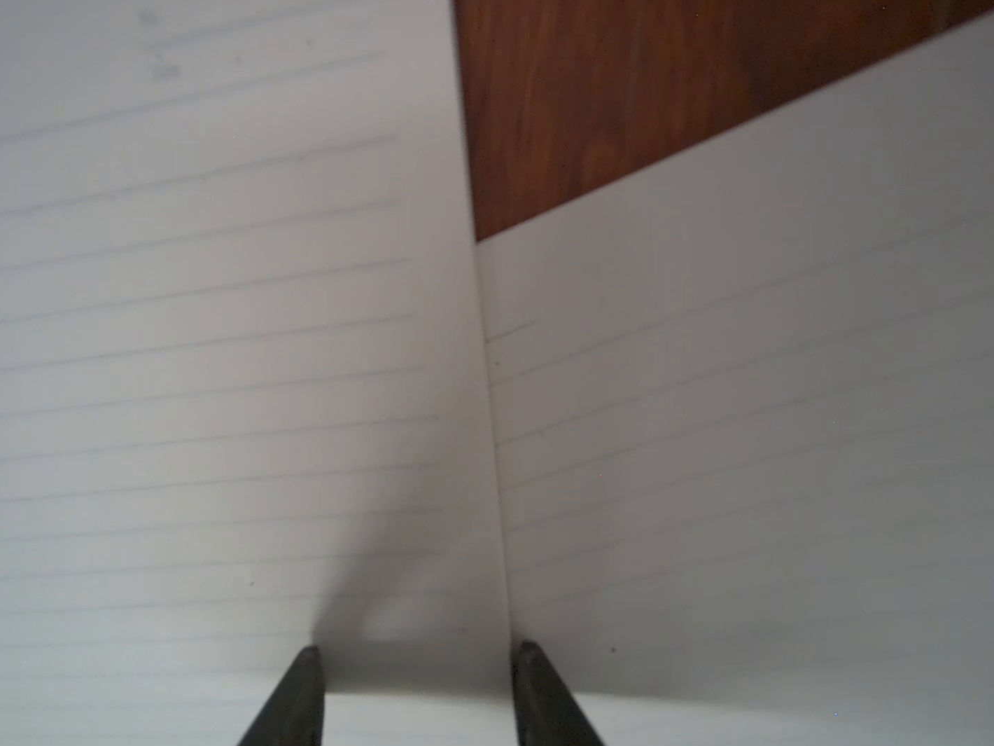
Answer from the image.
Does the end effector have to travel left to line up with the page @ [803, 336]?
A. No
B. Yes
A. No
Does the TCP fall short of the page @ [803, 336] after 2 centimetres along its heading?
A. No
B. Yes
A. No
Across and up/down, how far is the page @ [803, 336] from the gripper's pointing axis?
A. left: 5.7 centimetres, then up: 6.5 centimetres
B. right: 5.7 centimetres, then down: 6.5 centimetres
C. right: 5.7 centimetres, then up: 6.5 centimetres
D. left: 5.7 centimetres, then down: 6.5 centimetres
C. right: 5.7 centimetres, then up: 6.5 centimetres
